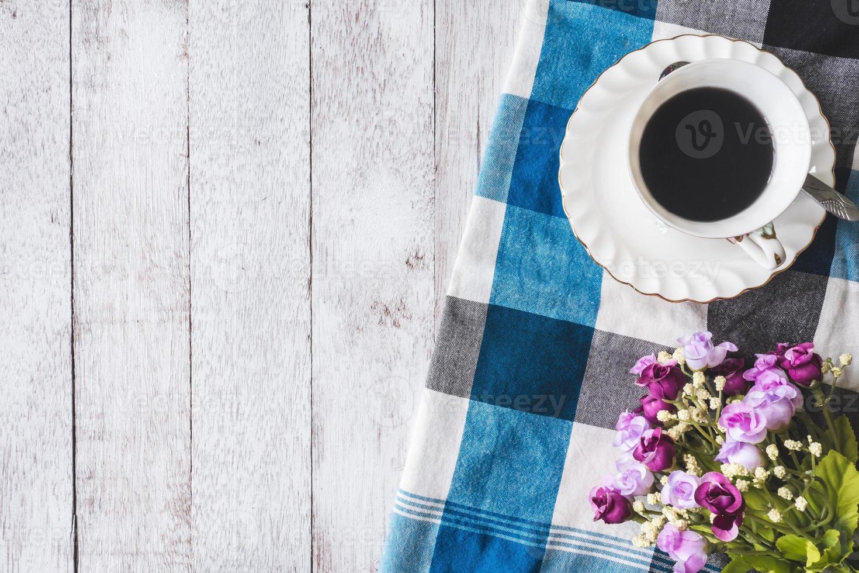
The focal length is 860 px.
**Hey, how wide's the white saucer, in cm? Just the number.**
15.0

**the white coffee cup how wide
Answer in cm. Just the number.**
9.5

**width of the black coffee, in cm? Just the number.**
7.0

